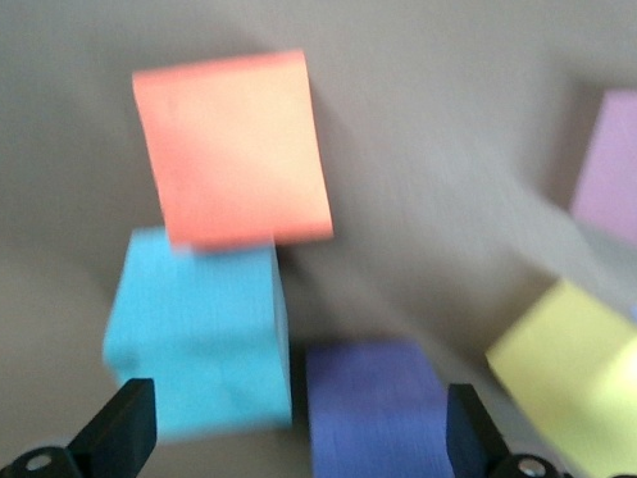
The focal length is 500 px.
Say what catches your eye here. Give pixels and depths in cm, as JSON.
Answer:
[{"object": "light blue block", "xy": [196, 331], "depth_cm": 18.3}]

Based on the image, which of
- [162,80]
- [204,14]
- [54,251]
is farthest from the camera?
[54,251]

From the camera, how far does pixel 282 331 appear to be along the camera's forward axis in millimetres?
211

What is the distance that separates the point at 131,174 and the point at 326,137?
0.093m

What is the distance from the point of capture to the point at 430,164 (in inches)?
9.39

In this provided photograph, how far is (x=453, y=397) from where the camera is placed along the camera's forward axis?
0.470 feet

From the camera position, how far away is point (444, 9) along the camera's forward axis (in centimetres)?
21.9

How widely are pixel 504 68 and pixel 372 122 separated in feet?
0.220

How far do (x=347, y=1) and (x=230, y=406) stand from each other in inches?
7.08

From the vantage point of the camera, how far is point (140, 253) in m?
0.201

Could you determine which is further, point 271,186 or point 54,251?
point 54,251

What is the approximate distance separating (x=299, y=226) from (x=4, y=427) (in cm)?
20.4

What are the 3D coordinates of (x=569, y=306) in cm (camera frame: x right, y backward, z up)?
(12.3, -24.0, -3.3)

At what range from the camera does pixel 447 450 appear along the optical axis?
15.0cm

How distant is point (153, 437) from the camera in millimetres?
154

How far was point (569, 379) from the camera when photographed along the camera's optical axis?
212 millimetres

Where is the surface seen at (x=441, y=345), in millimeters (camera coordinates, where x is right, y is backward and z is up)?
(66, -264, -56)
